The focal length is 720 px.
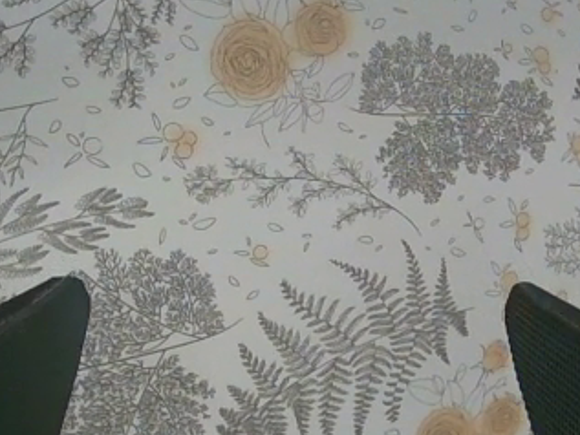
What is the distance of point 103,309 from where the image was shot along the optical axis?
325 millimetres

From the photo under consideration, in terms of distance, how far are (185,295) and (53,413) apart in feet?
0.672

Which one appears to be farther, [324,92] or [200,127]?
[324,92]

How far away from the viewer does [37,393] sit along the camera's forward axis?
0.412 feet

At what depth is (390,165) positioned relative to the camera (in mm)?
378

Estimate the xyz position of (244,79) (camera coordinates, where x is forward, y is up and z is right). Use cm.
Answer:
(34.2, 6.6, -2.2)

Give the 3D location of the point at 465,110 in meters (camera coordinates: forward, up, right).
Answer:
(0.393, 0.059, 0.097)

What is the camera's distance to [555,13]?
41.3cm

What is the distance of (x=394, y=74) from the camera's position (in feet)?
1.228

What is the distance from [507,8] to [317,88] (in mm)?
128

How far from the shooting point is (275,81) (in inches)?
13.73

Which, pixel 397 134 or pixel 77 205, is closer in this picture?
pixel 77 205

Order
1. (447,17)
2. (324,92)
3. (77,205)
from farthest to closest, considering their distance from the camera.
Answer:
(447,17) > (324,92) > (77,205)

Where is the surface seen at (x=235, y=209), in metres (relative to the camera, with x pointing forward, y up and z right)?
(0.346, 0.004, -0.026)

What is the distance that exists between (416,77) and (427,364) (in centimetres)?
15.7

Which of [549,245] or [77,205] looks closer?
[77,205]

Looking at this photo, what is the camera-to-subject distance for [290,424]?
14.46 inches

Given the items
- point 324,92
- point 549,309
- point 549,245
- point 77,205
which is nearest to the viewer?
point 549,309

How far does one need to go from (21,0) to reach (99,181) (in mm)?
83

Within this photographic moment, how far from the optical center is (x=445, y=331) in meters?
0.401

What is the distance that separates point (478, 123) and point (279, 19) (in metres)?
0.129

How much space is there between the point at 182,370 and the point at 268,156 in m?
0.110

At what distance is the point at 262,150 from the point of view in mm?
349
